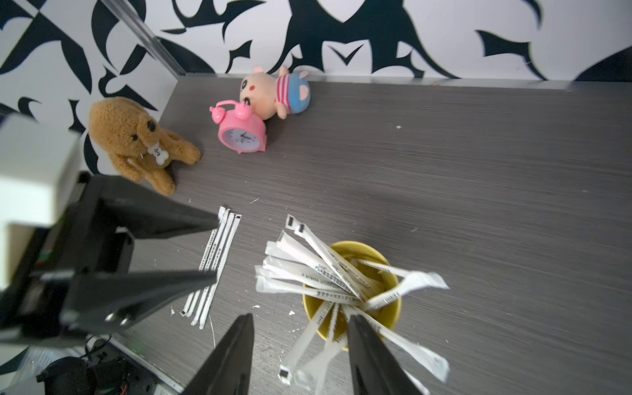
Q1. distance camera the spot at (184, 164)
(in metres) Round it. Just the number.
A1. 0.62

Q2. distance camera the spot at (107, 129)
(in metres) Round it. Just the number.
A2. 0.43

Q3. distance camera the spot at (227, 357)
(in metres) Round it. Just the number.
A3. 0.07

